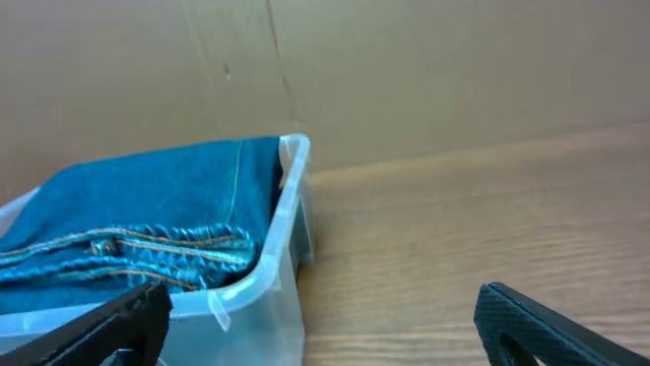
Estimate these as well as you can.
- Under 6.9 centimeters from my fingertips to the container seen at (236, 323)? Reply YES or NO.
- NO
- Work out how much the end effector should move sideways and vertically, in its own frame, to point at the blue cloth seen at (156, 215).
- left: 16.7 centimeters, down: 9.7 centimeters
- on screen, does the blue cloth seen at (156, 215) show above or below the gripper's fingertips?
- above
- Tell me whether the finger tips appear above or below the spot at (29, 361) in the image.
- above
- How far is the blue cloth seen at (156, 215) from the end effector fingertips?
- roughly 28.8 centimeters
